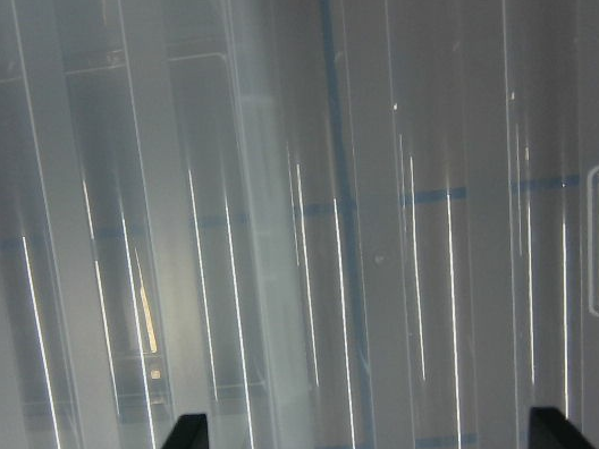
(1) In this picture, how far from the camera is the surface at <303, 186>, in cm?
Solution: 47.9cm
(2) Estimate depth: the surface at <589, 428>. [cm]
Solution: 48.6cm
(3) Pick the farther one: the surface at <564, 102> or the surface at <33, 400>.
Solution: The surface at <33, 400>
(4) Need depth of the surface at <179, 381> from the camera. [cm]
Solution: 51.3cm
